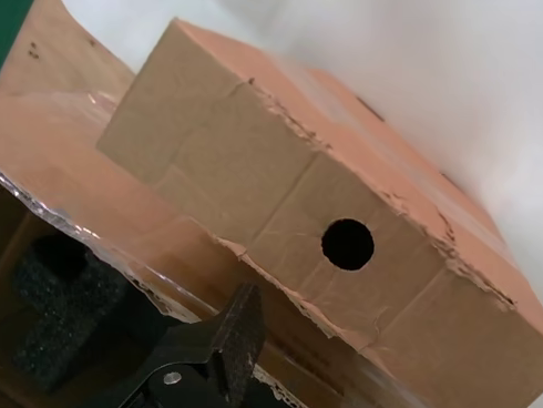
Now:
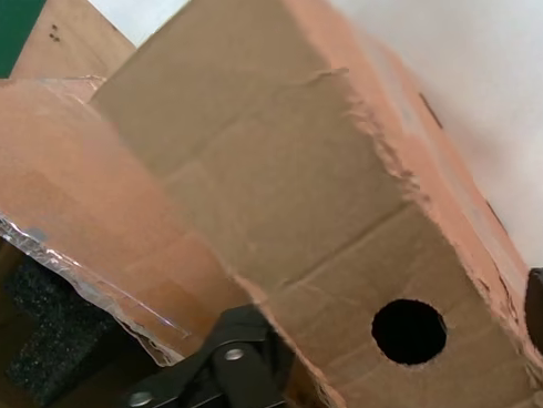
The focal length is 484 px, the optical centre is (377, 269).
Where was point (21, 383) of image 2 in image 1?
[27, 368]
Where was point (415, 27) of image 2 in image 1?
[366, 38]
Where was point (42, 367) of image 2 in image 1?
[47, 353]
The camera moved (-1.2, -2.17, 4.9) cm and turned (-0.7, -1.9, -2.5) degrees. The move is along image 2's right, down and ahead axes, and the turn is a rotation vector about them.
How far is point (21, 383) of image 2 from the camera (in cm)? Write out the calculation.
Same point in image 1: (27, 368)
Lens distortion: small
Without the rotation = (27, 368) rotated by (0.7, 1.9, 2.5) degrees = (48, 345)
Parallax in y = 345 - 383 = -38 px
Pixels from centre = 345 - 269 = 76 px
Depth = (focal length * move down - pixels from centre * move ahead) / parallax = (484 * (-2.17) - 76 * 4.9) / (-38) = (-1050.28 - 372.4) / (-38) = -1422.68 / (-38) = 37.4 cm
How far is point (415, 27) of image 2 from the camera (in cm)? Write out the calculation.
Same point in image 1: (366, 38)
Lens distortion: small
Without the rotation = (366, 38) rotated by (0.7, 1.9, 2.5) degrees = (392, 31)
Parallax in x = 392 - 415 = -23 px
Pixels from centre = 392 - 377 = 15 px
Depth = (focal length * move right - pixels from centre * move ahead) / parallax = (484 * (-1.2) - 15 * 4.9) / (-23) = (-580.8 - 73.5) / (-23) = -654.3 / (-23) = 28.4 cm
